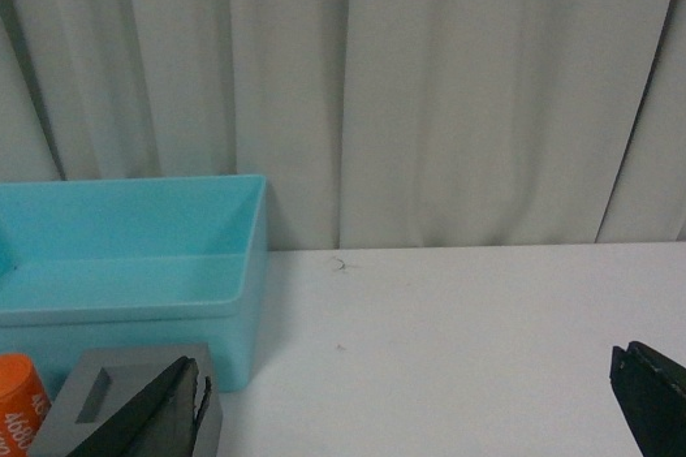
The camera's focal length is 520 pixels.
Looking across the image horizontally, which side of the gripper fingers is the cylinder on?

left

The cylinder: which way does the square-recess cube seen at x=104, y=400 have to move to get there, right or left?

left

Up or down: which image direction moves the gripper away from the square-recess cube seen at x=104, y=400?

up

